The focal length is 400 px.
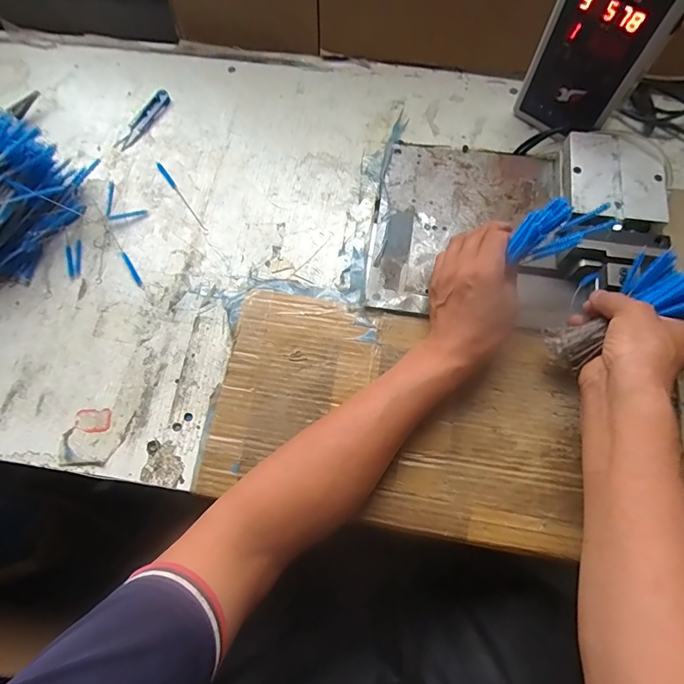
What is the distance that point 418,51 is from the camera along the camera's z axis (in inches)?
26.81

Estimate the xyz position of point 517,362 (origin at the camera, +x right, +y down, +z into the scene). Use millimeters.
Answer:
(179, 21, 412)

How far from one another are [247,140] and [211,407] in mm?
358

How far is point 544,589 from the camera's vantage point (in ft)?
1.35

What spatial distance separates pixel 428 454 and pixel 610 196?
1.093 ft

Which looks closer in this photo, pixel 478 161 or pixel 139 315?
pixel 139 315

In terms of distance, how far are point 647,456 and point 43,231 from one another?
0.62m

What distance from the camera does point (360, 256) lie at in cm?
47.0

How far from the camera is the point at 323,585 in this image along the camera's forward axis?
0.44 metres

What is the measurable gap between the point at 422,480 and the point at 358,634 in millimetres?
182

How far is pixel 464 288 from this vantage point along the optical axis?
1.198 ft

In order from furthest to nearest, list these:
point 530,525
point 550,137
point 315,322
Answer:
1. point 550,137
2. point 315,322
3. point 530,525

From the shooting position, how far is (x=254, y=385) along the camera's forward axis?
41.9 centimetres

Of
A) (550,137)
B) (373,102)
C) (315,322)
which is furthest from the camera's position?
(373,102)

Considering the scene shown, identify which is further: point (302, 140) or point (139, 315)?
point (302, 140)

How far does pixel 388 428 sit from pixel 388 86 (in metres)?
0.49

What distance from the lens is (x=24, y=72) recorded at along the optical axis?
1.916ft

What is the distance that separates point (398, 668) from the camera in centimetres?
39.6

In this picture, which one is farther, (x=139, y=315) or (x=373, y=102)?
(x=373, y=102)

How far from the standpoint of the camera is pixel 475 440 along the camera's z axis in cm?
39.3

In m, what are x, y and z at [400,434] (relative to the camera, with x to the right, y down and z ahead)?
(0.052, 0.082, 0.355)

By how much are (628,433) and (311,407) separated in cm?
26.6

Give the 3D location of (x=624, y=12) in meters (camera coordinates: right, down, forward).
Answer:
(0.266, -0.311, 0.388)
